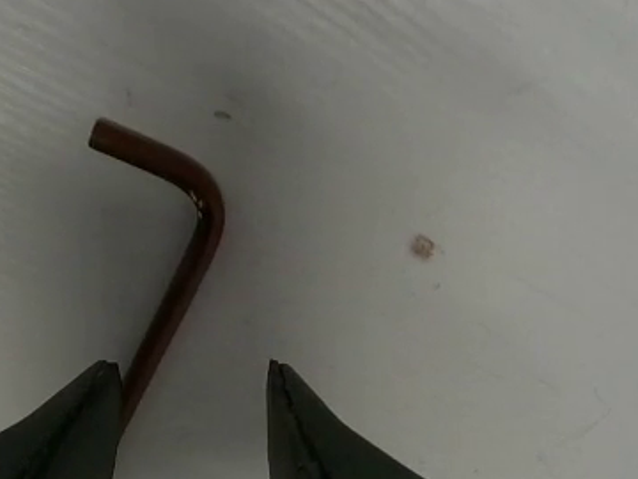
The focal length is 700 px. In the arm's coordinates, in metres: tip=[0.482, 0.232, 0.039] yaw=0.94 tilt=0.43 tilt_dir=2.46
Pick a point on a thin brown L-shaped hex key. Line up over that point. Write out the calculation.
Thin brown L-shaped hex key: pixel (112, 139)
Going straight down, the gripper lands at: (194, 325)
Offset right in the image: about -0.017 m
Offset up in the image: about 0.046 m
Image right, in the arm's axes = (cos(yaw), sin(yaw)) = (cos(0.94), sin(0.94)) = (0.590, 0.808)
Image up, in the arm's axes = (-sin(yaw), cos(yaw)) = (-0.808, 0.590)
Move = offset right * image right + offset up * image up = -0.017 * (0.590, 0.808) + 0.046 * (-0.808, 0.590) = (-0.047, 0.013) m
Goal = tip + move = (0.482, 0.232) + (-0.047, 0.013) = (0.435, 0.245) m
Distance to move = sqrt((-0.047)^2 + 0.013^2) = 0.049 m
Lined up before moving (within 0.02 m)? 0.049 >= 0.02, so no
